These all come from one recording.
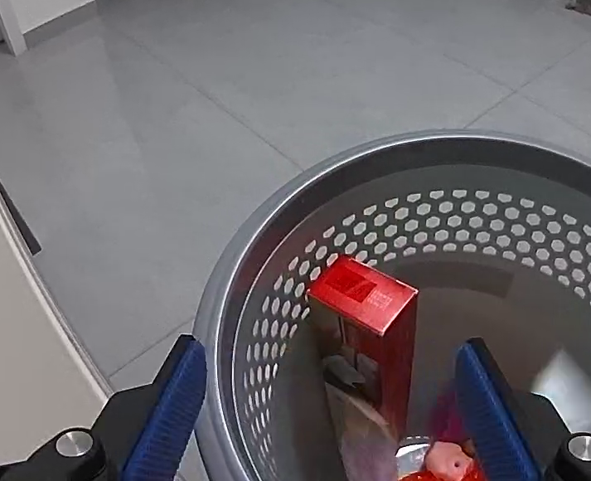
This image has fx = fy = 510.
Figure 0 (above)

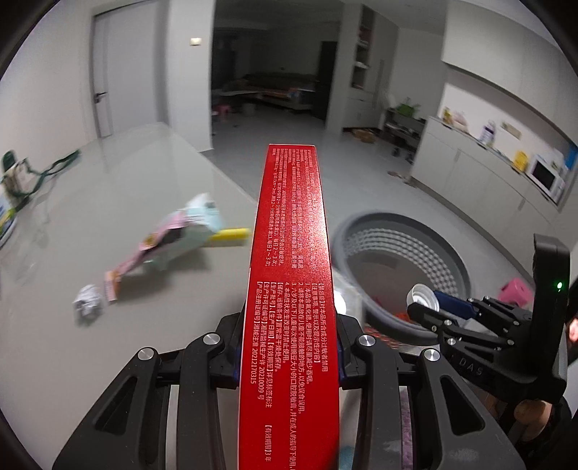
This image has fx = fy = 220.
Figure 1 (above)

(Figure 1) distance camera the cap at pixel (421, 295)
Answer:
Roughly 0.6 feet
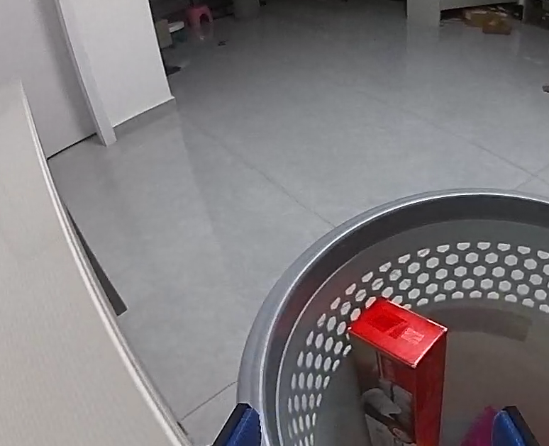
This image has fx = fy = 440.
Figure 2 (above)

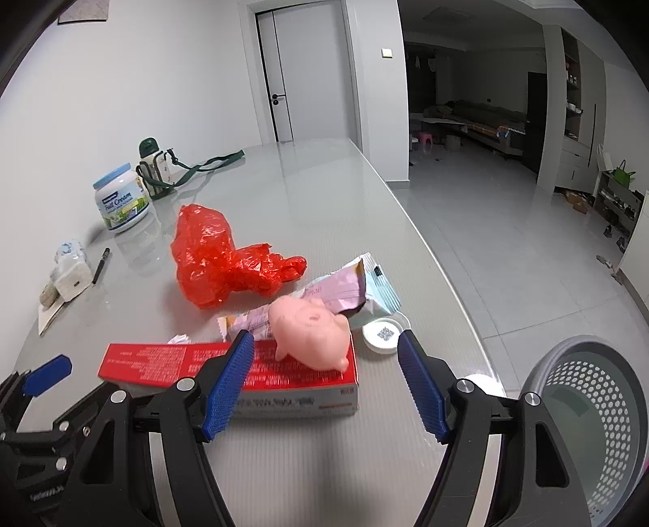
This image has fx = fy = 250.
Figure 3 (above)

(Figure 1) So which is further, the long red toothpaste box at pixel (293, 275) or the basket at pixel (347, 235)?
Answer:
The basket
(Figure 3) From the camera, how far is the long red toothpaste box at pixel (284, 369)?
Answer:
Roughly 0.4 feet
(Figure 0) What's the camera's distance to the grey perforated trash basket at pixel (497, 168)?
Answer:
Roughly 0.9 feet
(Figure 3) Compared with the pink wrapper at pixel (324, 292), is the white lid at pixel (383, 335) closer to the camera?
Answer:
No
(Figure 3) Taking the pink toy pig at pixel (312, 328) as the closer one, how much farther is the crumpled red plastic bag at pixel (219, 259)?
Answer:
Roughly 0.3 feet
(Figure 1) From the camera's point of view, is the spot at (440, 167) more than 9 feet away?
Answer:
No
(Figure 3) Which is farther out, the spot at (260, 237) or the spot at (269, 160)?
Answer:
The spot at (269, 160)
